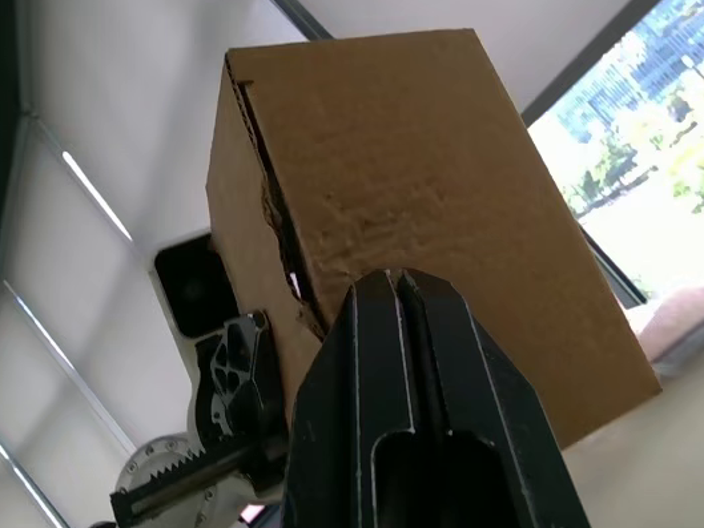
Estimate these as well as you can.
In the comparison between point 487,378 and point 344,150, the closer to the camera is point 487,378.
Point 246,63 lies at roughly 12.1 cm from the camera.
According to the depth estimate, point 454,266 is 11.4 cm from the camera.
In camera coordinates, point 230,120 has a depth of 12.6 cm.
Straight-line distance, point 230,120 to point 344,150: 3.0 cm.
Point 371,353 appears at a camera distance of 7.1 cm.
